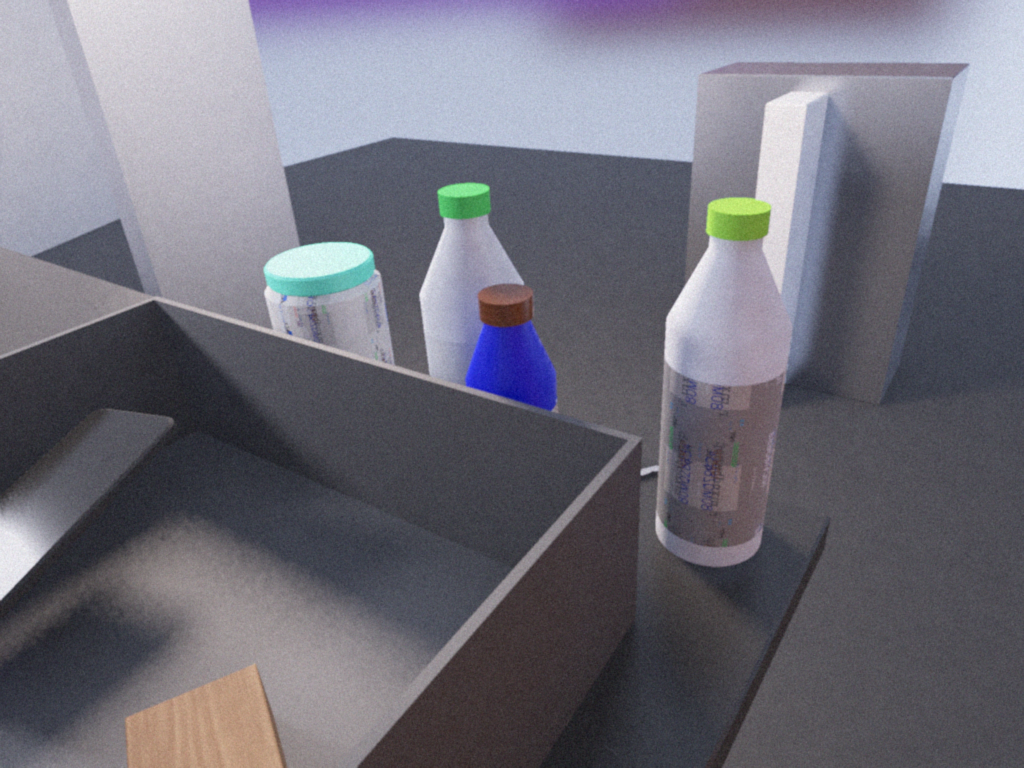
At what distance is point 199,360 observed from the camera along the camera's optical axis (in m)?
0.536

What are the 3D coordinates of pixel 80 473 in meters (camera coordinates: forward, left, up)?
(0.420, 0.255, -0.053)

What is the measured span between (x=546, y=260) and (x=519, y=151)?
2.506 metres

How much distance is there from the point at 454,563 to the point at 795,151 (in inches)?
63.68

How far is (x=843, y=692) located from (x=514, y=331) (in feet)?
3.954

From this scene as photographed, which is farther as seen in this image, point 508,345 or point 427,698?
point 508,345

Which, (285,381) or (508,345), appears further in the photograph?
(285,381)

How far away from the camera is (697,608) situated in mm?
399

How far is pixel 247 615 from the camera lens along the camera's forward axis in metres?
0.410

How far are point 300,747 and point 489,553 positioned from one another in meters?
0.149

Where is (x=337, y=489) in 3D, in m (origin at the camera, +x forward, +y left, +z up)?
(0.506, 0.124, -0.075)

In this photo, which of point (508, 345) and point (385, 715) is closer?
point (385, 715)

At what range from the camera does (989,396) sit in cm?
207.5

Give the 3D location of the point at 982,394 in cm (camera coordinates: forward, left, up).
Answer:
(208.7, -138.0, -3.1)

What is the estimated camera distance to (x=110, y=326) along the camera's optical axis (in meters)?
0.512

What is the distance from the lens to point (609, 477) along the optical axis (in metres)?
0.313

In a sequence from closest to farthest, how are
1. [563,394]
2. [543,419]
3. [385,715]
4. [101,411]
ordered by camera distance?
[385,715]
[543,419]
[101,411]
[563,394]

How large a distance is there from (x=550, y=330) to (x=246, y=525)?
2.205m

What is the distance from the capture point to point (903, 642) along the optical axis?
1.346 meters

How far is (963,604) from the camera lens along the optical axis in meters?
1.417

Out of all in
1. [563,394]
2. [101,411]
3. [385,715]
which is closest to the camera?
[385,715]

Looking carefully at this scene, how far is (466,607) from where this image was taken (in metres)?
0.405

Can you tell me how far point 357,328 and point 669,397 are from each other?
0.250 m
